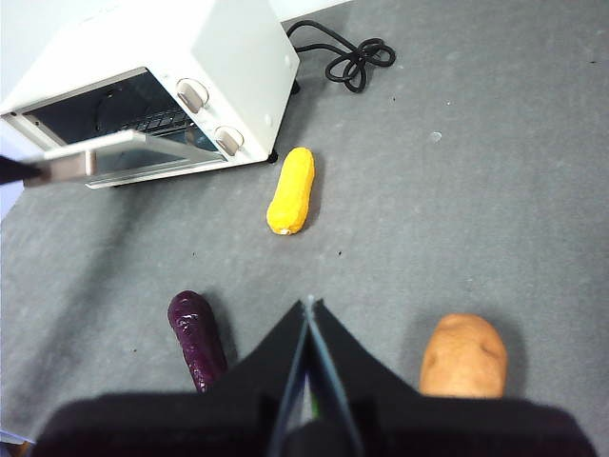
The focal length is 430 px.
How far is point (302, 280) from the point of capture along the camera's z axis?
1.555ft

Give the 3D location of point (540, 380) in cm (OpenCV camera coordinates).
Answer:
(17.4, 11.7, 32.9)

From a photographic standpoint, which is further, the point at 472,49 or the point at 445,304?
the point at 472,49

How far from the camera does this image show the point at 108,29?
577 millimetres

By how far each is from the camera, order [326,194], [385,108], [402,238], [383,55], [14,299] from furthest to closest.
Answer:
[14,299] → [383,55] → [385,108] → [326,194] → [402,238]

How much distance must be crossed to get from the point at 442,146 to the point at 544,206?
5.31 inches

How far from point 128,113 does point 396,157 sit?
0.478m

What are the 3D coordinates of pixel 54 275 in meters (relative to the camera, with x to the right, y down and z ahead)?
(-0.409, 0.077, 0.685)

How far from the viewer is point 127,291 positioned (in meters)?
0.587

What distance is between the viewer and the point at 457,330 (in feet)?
1.053

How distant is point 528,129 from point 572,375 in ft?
0.835

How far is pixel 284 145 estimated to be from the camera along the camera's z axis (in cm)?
61.4

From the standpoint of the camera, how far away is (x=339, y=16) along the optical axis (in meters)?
0.746

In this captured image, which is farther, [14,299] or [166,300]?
[14,299]

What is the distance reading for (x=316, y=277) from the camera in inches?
18.44

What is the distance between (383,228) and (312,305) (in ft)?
1.151

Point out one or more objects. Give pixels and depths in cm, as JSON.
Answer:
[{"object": "table", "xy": [495, 190], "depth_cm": 43.2}, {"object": "potato", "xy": [463, 355], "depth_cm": 30.5}]

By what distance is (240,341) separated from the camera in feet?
1.526
